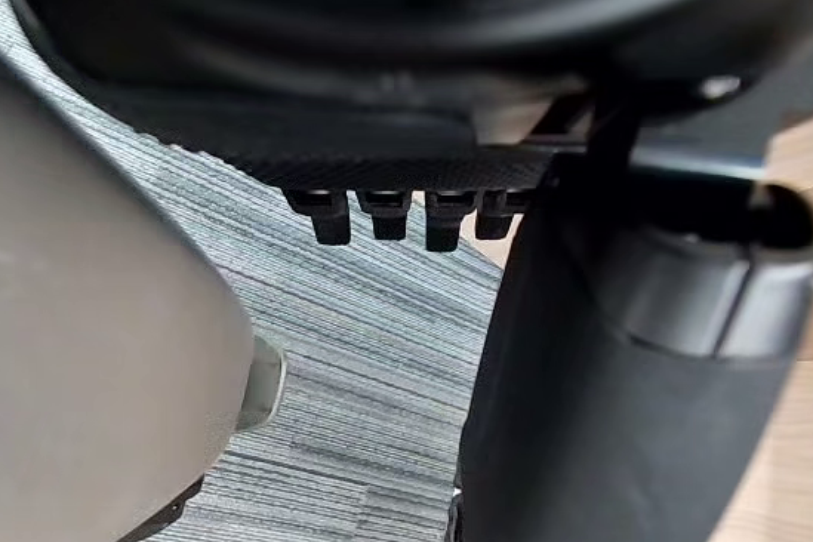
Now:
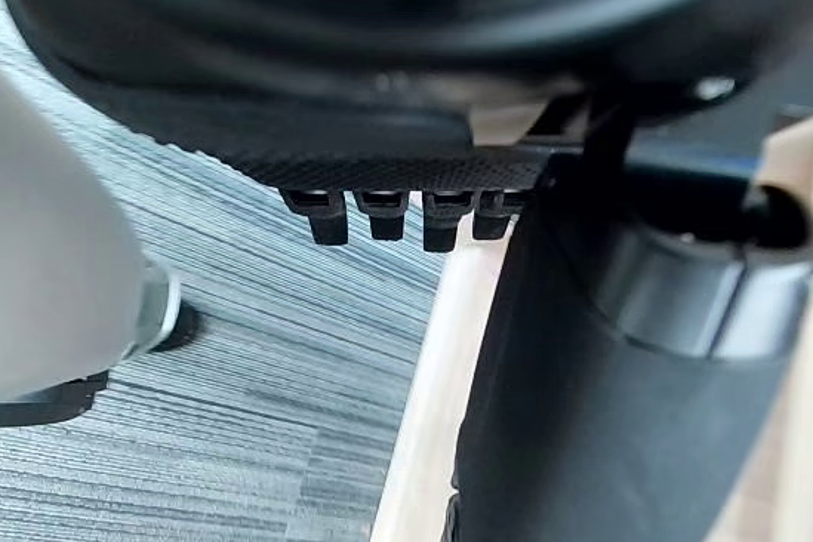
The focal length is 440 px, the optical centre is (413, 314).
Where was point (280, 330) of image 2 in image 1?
[327, 378]
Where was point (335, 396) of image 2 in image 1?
[384, 448]
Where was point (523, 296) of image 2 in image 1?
on the gripper
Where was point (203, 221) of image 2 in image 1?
[249, 264]
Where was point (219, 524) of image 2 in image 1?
out of view
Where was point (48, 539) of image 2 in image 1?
out of view
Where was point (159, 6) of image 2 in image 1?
on the gripper
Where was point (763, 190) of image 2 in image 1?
on the gripper
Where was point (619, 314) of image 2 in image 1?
on the gripper
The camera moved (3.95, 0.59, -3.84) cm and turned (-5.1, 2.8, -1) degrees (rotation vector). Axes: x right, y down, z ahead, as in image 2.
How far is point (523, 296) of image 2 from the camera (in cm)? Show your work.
In image 1: it moves with the camera, so can't triangulate
Depth by eye ≈ 5.4 cm
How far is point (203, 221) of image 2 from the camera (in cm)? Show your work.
In image 1: (249, 264)
Lens distortion: small
Corrected for the turn = (249, 264) rotated by (5.1, -2.8, 1) degrees = (223, 219)
Disparity in x = 223 - 203 = 20 px
Pixels from centre = 223 - 413 = -190 px
Depth = (focal length × move right - pixels from centre × move ahead) / disparity = (440 × 3.95 - (-190) × (-3.84)) / 20 = (1738 - 729.6) / 20 = 1008.4 / 20 = 50.4 cm
